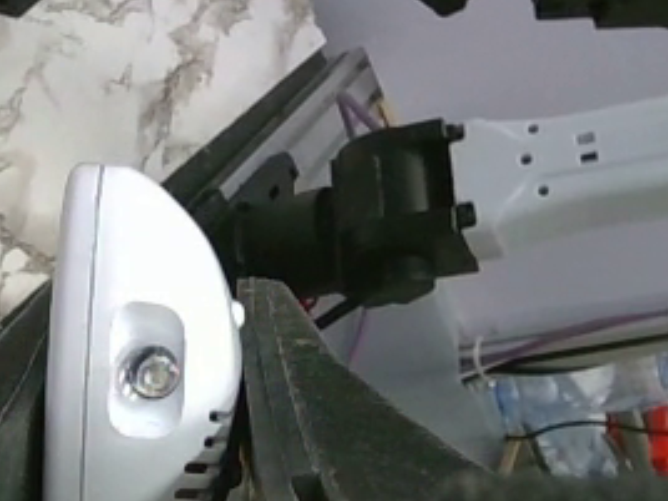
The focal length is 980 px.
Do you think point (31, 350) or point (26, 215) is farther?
point (26, 215)

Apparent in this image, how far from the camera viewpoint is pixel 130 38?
1.768ft

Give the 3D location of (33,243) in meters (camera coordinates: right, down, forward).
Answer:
(-0.137, -0.003, 0.435)

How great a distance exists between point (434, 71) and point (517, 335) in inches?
9.72

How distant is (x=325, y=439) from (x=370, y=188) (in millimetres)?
434

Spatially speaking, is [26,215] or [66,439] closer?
[66,439]

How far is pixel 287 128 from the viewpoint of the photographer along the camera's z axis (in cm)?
68.0

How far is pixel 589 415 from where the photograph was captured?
0.966m

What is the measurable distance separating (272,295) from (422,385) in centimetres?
68.2

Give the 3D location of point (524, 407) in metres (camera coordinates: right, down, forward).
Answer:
(0.177, 0.147, 0.963)

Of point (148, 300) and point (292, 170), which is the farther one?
point (292, 170)

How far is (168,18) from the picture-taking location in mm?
580

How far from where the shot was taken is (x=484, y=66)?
814mm

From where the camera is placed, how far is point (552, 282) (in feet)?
2.868

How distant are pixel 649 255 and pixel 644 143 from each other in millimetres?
380

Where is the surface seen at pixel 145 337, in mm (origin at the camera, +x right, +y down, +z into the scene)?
(-19, 9, 98)

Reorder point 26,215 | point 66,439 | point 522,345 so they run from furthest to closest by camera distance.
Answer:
point 522,345, point 26,215, point 66,439

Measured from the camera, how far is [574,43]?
0.784 m

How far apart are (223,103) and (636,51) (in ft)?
1.128

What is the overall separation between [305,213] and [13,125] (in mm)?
181

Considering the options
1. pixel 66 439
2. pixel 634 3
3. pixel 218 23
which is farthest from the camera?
pixel 218 23

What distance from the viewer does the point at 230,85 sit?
63.1 cm

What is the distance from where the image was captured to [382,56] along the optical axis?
2.736 feet
